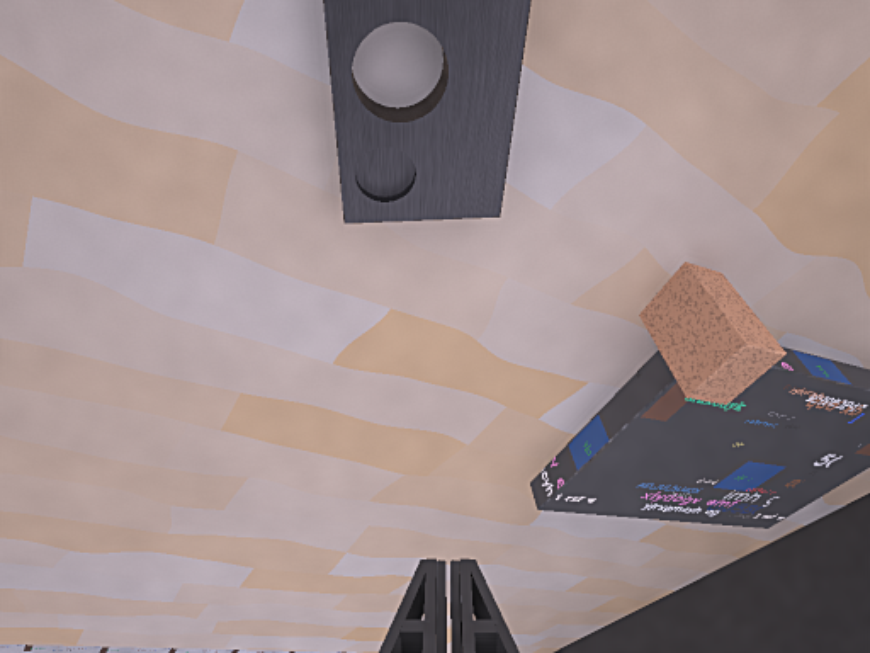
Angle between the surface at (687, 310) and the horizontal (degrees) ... 90
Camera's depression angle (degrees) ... 45
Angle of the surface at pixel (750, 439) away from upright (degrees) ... 90
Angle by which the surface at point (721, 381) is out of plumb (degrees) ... 89
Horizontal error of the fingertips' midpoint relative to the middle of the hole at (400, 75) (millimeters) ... 49
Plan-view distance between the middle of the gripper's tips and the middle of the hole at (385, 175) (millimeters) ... 17
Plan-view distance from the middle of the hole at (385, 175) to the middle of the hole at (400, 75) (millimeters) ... 33
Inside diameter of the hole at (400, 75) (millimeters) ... 29
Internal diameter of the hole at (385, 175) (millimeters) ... 21
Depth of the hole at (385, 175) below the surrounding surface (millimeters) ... 4
